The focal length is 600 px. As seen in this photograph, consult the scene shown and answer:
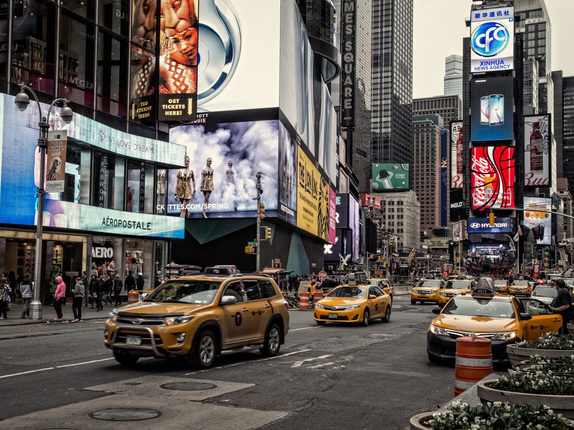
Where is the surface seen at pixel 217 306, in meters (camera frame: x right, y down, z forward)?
(-1.31, 1.71, 11.29)

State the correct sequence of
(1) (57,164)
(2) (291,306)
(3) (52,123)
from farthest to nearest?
(2) (291,306) → (3) (52,123) → (1) (57,164)

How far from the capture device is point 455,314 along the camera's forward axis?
43.3ft

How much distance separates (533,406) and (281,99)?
166 ft

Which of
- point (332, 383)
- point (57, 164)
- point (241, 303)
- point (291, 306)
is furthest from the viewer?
point (291, 306)

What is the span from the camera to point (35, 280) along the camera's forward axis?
71.7 ft

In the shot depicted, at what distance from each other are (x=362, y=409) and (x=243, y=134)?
45545 millimetres

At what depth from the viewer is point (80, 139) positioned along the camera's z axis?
29.5 meters

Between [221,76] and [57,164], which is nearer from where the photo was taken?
[57,164]

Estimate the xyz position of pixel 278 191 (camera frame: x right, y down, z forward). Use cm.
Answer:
(-73, -201, 5190)

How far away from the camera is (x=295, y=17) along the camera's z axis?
60.5 m

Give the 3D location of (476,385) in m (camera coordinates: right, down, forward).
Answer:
(2.11, 1.89, 6.77)

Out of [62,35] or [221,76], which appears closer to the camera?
[62,35]

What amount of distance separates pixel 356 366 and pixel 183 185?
42.5 meters

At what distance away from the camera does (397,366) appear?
40.4ft

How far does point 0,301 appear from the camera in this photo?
70.7 ft

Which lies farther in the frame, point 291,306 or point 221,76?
point 221,76

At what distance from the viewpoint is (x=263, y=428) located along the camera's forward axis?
681 cm

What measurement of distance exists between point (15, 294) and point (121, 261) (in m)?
6.97

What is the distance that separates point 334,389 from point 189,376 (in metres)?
2.45

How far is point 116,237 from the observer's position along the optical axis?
33.8 meters

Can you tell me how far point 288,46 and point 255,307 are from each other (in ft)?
158

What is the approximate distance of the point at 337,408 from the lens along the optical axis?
8073 millimetres
